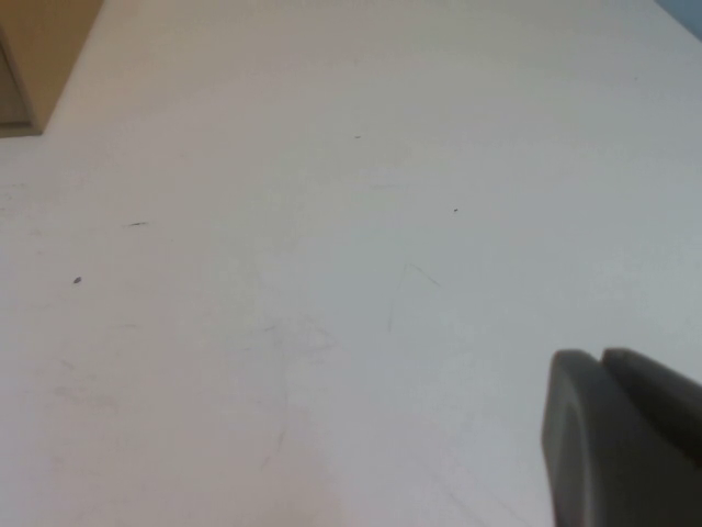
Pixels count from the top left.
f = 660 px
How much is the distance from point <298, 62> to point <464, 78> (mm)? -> 120 millimetres.
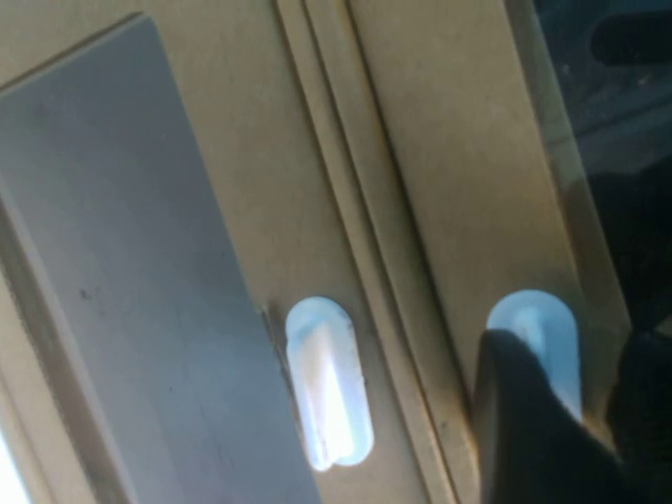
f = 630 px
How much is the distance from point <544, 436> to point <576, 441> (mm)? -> 3 millimetres.
